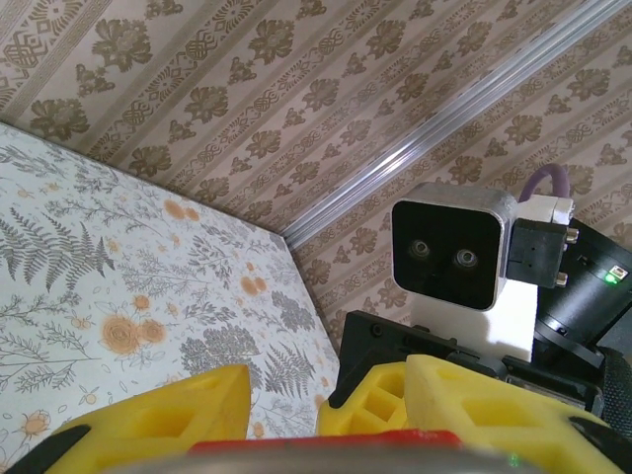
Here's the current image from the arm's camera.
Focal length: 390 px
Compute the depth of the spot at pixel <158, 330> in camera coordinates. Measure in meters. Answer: 0.461 meters
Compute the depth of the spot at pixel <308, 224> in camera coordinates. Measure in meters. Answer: 0.962 meters
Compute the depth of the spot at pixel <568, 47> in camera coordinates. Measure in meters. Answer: 0.769 meters
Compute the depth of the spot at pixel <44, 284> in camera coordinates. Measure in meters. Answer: 0.378 meters
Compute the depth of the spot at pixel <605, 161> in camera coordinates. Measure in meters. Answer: 0.694 meters
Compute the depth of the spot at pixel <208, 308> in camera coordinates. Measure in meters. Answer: 0.559 meters
